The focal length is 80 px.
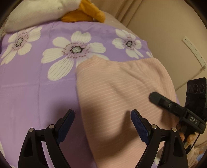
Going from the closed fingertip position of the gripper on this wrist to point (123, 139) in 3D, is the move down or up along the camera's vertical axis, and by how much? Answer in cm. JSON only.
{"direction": "down", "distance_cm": 3.9}

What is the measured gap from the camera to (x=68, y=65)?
20.1cm

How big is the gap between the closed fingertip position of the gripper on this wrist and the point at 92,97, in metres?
0.026

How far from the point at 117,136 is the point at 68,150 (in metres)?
0.093

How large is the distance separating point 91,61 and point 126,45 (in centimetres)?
36.2

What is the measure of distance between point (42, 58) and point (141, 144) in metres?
0.318

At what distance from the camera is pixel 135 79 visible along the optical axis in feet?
0.487

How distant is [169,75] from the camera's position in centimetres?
67.7

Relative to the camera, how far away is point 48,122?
0.114m

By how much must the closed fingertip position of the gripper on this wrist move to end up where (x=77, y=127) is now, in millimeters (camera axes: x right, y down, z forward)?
(-48, 38, 3)

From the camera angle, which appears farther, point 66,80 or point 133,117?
point 66,80

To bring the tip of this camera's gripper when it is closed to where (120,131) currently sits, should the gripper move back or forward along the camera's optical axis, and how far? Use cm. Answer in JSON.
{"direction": "back", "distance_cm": 2.7}

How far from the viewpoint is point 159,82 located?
146mm

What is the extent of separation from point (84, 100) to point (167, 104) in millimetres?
143

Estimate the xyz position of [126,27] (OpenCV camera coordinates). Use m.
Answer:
(0.421, -1.098, 1.071)

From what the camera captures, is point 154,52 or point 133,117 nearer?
point 133,117

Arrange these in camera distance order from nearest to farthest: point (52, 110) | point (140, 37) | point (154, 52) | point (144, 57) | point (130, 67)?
point (52, 110)
point (130, 67)
point (144, 57)
point (154, 52)
point (140, 37)

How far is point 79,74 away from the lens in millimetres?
165

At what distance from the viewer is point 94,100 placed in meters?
0.130

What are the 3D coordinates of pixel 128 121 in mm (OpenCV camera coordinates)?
(39, 49, 111)

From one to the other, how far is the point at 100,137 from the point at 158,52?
3.560ft

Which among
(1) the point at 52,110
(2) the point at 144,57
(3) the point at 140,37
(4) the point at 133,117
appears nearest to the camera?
(4) the point at 133,117

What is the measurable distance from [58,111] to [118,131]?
4.54 inches

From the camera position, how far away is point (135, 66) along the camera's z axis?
0.168m

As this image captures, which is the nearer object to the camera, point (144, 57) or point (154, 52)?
point (144, 57)

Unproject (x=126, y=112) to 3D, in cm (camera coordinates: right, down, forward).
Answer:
(3.6, 3.7, 11.8)

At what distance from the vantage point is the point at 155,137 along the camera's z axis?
0.164ft
